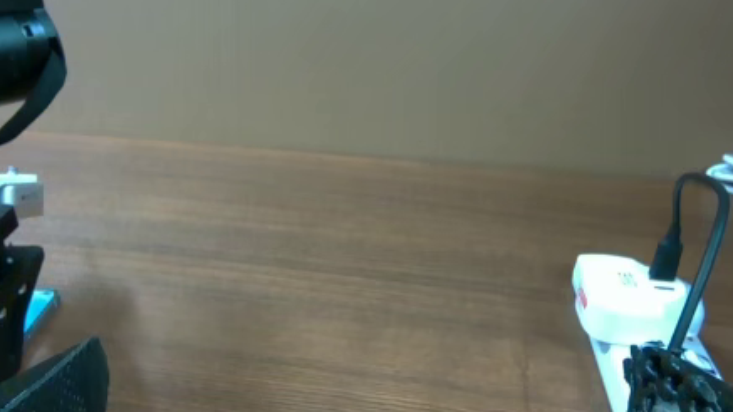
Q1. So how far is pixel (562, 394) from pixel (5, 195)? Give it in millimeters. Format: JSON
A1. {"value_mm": 369}

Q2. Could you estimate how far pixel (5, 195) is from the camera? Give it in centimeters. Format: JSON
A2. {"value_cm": 34}

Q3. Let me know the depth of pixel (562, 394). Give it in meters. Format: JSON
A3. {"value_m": 0.34}

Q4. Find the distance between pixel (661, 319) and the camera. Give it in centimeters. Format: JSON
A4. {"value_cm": 32}

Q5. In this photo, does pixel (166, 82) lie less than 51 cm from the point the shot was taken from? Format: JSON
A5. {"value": false}

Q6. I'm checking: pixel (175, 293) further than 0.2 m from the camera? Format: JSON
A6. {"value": true}

